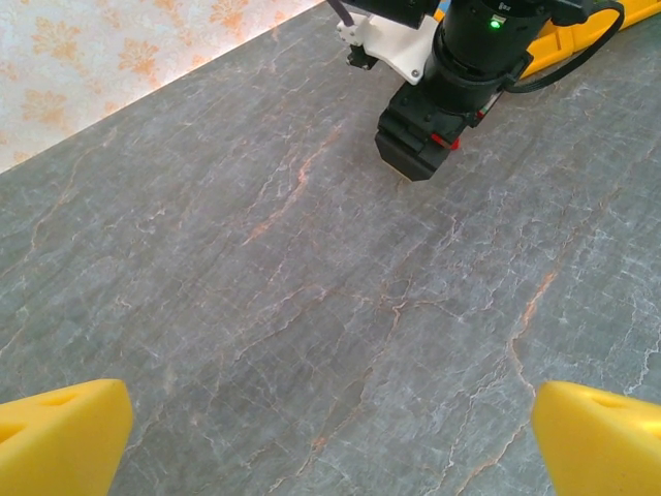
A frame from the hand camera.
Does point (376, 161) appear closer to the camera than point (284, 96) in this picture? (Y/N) Y
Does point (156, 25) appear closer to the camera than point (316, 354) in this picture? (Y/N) N
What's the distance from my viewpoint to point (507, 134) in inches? 16.5 inches
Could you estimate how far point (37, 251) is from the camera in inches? 18.3 inches
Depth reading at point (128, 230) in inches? 17.8 inches
